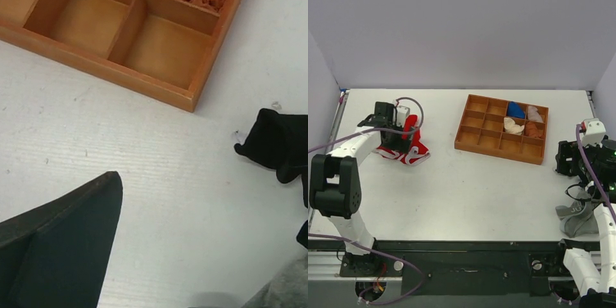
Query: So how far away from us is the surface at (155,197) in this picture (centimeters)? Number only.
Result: 36
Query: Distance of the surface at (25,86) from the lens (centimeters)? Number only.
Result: 40
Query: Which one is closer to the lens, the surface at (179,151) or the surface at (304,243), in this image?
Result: surface at (304,243)
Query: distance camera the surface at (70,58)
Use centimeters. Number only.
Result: 37
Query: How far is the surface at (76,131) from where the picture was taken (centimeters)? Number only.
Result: 38
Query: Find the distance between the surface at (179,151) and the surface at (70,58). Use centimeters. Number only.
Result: 14
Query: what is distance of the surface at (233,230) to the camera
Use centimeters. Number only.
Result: 35
